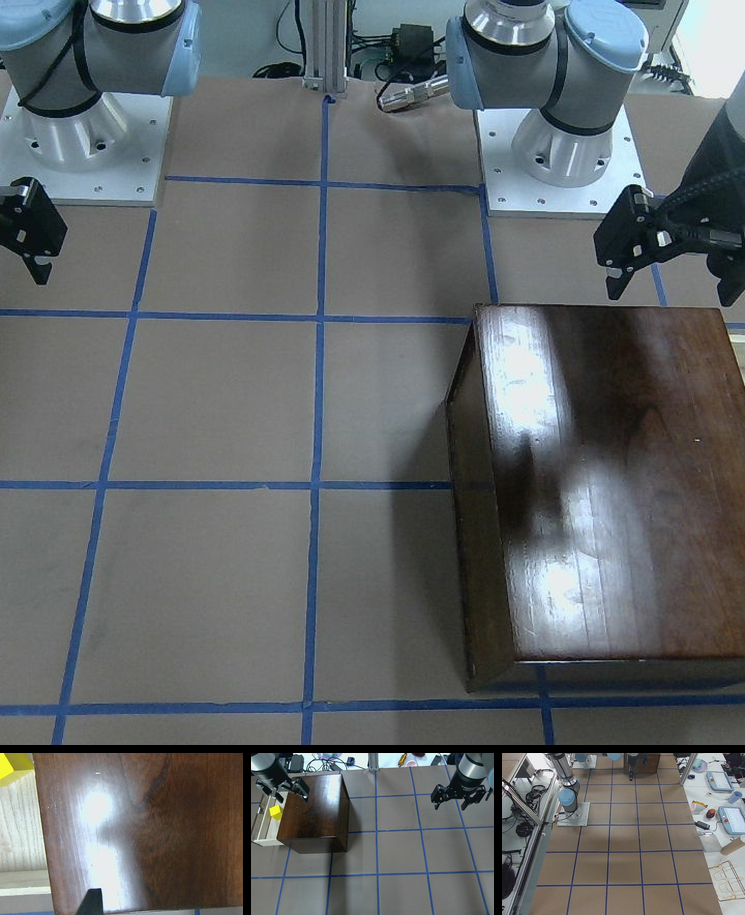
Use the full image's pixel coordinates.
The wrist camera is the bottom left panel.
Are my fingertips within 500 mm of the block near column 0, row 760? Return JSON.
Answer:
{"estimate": true}
